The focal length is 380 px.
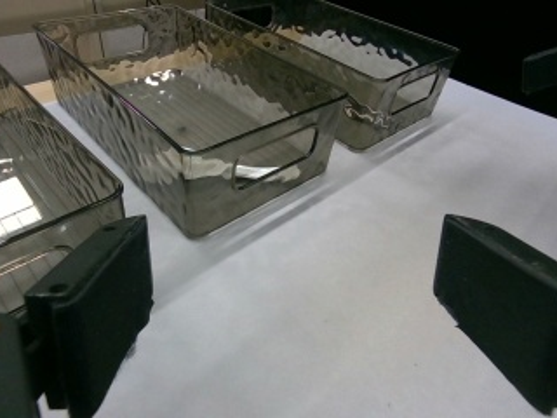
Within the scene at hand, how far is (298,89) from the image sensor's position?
1.109ft

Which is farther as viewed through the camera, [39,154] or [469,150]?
[469,150]

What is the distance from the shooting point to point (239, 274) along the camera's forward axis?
0.254 metres

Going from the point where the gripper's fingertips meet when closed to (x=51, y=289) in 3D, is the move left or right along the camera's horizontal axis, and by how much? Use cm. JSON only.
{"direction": "left", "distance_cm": 4.5}

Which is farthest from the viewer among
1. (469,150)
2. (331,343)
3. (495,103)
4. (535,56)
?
(495,103)

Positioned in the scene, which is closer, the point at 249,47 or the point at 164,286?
the point at 164,286

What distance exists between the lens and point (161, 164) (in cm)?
25.2

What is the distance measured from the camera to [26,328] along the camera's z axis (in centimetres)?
6.4

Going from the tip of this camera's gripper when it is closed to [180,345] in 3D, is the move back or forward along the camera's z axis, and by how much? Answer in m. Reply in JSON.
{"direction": "forward", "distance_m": 0.098}

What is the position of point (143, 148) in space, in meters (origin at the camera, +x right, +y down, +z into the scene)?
(-0.096, -0.042, 0.263)

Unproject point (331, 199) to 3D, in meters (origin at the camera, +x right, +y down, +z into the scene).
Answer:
(0.045, -0.008, 0.323)

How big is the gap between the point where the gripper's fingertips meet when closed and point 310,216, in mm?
191

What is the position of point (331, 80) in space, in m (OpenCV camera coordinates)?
(0.050, -0.123, 0.364)

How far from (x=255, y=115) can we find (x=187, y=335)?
0.250 m

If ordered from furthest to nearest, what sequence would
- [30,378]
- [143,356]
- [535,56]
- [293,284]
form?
[535,56] → [293,284] → [143,356] → [30,378]

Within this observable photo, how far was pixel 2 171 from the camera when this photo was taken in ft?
0.967

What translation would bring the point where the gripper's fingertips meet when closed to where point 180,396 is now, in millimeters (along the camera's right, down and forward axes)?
(-56, 89, 78)

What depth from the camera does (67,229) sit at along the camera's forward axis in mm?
174

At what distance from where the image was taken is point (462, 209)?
0.333 meters

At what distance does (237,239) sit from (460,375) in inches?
6.43

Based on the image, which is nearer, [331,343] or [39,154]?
[331,343]

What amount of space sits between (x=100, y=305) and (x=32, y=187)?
0.269 metres

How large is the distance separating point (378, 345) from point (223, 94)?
0.312 metres

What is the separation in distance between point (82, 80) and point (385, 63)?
1.150 feet

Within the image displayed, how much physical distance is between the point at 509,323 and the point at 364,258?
20.6 cm

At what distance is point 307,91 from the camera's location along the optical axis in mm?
331

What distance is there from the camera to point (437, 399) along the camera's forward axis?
0.207 m
